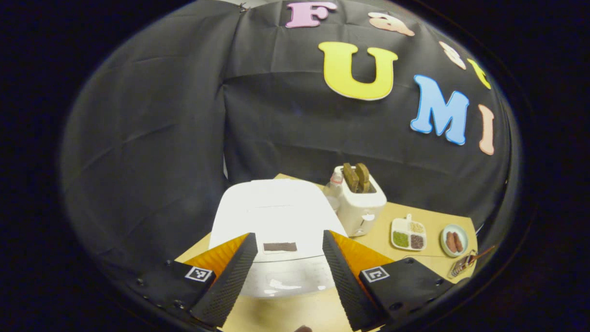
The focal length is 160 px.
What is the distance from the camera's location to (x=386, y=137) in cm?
59.9

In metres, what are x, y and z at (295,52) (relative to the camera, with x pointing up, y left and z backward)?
(0.622, -0.005, -0.552)

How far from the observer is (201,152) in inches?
27.82

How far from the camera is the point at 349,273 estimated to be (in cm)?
6.9

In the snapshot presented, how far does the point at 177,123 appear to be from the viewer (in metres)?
0.536

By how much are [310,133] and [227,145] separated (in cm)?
50.4

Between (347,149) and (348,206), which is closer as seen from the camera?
(348,206)

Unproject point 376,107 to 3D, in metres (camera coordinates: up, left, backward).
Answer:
(0.290, -0.353, -0.559)

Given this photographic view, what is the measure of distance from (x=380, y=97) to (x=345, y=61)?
9.39 inches

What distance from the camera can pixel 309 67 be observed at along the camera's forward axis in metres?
0.571

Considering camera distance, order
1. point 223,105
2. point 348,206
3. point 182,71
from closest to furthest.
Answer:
point 348,206 → point 182,71 → point 223,105

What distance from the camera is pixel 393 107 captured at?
525mm

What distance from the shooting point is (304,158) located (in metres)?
0.793

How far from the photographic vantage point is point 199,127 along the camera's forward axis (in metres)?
0.659

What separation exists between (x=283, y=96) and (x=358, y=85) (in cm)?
35.8

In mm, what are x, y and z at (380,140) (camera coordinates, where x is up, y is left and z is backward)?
(132, -390, -618)

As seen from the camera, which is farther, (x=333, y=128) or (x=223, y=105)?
(x=223, y=105)

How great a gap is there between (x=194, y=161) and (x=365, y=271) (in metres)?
0.831

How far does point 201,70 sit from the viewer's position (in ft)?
1.759

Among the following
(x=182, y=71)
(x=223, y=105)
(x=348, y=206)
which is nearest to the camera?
(x=348, y=206)

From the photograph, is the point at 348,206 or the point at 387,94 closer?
the point at 348,206

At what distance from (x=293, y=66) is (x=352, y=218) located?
2.458 ft

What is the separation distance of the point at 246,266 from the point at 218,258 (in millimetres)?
29
